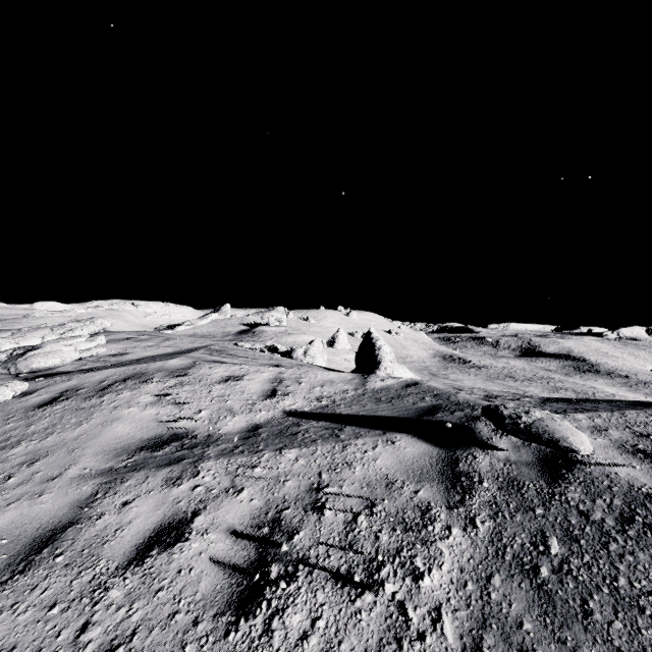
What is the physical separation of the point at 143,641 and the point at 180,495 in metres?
1.36

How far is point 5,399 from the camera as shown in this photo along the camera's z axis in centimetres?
630

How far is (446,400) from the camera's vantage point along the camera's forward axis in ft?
19.5

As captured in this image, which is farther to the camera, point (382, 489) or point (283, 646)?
point (382, 489)

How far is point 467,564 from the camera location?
269 cm

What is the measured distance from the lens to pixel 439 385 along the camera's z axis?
7.53 meters

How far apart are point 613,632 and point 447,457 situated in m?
1.91

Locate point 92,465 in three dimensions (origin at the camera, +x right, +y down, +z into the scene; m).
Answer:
(-3.01, 1.79, 4.20)

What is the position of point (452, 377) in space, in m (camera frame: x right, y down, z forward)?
(24.60, 9.98, 63.22)

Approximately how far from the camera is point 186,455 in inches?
173

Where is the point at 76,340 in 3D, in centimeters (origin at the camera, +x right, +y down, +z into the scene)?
(-706, 42, 923)

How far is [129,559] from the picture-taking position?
9.49 feet

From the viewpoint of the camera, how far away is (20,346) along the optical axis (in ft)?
30.5

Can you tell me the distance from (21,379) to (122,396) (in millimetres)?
4046

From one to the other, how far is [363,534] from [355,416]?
2.56 m

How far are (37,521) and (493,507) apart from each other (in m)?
4.63

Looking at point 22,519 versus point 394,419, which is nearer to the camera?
point 22,519

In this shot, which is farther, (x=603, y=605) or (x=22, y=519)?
(x=22, y=519)

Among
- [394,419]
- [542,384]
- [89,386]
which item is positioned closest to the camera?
[394,419]

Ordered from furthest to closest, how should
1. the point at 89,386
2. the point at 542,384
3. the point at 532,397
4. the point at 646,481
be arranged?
the point at 542,384 > the point at 532,397 > the point at 89,386 > the point at 646,481

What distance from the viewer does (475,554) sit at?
9.08 ft

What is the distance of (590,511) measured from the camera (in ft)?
9.73

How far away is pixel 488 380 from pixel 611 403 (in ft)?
252
